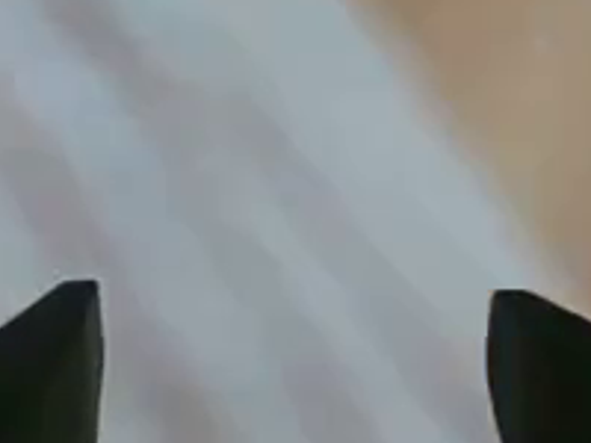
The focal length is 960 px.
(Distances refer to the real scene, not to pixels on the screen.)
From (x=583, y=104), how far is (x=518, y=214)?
57 millimetres

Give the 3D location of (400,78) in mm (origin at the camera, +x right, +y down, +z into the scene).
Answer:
(30, -43, 285)

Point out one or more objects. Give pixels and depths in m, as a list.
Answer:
- light wooden table (589, 16): 0.342 m

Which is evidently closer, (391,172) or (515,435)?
(515,435)

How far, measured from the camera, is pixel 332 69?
273mm

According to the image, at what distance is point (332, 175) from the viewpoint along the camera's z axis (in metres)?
0.259

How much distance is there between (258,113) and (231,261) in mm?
44

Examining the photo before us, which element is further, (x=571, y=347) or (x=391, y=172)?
(x=391, y=172)

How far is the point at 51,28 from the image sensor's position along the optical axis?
0.232 metres

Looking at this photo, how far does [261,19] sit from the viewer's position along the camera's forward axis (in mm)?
266

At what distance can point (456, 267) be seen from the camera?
26.8 cm

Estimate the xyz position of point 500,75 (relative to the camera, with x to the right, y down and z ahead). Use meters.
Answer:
(0.064, -0.047, 0.307)

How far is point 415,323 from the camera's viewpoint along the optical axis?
10.02 inches

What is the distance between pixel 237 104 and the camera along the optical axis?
0.826 feet

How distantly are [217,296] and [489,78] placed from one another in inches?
4.98

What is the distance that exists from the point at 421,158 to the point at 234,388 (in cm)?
9.3

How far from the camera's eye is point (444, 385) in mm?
251

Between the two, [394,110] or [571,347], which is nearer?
[571,347]
